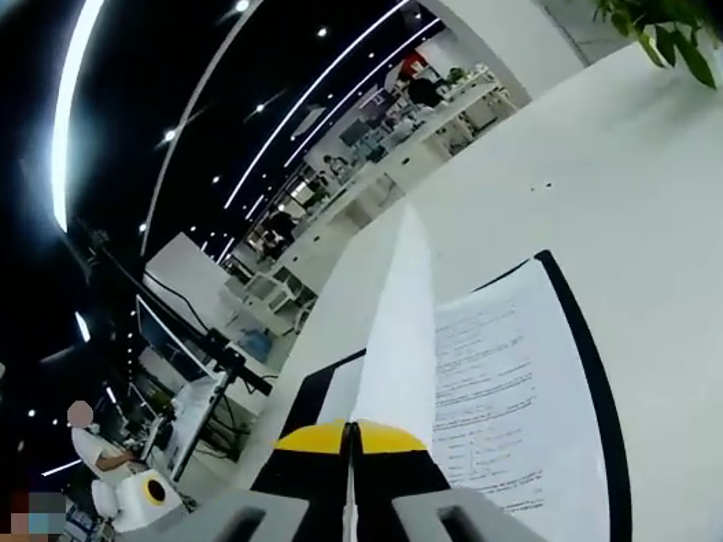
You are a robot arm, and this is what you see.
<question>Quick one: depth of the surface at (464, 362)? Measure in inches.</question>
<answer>10.4 in</answer>
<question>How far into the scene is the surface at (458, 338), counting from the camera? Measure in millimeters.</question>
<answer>297 mm</answer>
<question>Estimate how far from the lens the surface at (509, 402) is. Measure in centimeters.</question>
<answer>19.2 cm</answer>
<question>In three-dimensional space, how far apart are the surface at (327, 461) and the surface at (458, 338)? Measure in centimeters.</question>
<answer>25.5 cm</answer>
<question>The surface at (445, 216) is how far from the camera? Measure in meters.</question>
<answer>0.606 m</answer>
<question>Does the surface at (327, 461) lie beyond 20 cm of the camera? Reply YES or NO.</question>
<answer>NO</answer>
